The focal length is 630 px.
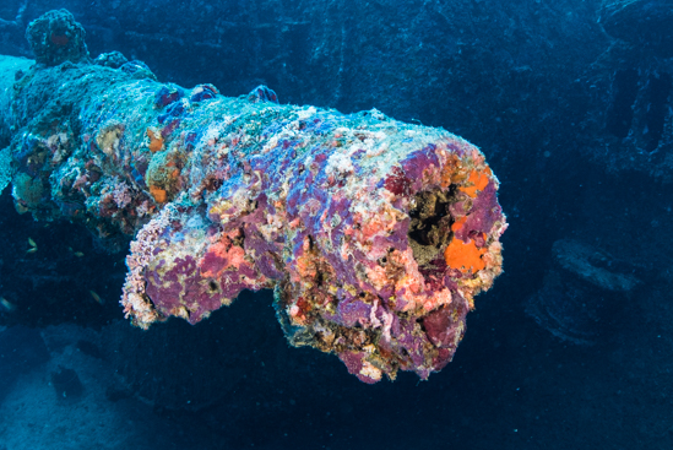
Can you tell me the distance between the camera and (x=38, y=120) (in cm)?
287

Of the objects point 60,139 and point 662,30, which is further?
point 662,30

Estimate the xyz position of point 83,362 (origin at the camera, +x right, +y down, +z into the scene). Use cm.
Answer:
(-275, 148, 760)

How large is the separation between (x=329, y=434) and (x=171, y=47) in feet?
11.2

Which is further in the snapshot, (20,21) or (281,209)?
(20,21)

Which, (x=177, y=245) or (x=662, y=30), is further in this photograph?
(x=662, y=30)

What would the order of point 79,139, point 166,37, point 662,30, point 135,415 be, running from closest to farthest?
point 79,139
point 662,30
point 166,37
point 135,415

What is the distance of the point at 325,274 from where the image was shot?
136 cm

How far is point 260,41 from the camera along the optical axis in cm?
519

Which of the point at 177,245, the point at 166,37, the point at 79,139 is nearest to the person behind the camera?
the point at 177,245

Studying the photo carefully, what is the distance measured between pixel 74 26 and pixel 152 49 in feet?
6.07

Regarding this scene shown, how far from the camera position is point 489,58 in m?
4.48

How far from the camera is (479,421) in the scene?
5161 mm

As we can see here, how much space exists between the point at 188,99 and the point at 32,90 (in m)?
1.41

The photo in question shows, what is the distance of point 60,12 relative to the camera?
11.0ft

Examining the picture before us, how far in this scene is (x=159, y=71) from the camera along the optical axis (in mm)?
5241

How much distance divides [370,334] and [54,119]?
207 cm

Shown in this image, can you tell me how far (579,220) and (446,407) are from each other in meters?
1.88

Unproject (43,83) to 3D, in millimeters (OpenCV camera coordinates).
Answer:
(-1388, -697, 3165)

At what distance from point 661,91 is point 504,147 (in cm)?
133

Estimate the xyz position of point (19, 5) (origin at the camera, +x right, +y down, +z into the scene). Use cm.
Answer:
(-247, -176, 515)

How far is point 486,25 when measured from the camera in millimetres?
4542

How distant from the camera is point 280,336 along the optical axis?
14.3 feet
